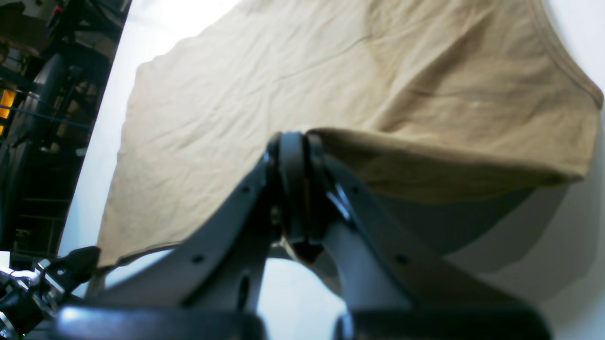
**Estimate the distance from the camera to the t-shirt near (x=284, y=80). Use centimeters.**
around 29.7 cm

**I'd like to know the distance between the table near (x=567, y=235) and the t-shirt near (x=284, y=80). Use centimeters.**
around 26.9 cm

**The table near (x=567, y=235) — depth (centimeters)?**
around 14.2 cm

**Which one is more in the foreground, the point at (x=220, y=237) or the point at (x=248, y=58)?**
the point at (x=220, y=237)

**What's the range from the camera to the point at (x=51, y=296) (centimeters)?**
around 36.0 cm

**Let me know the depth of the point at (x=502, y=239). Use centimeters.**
around 15.6 cm

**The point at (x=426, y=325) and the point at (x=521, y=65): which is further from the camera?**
the point at (x=521, y=65)

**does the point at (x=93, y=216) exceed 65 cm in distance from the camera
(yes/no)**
no

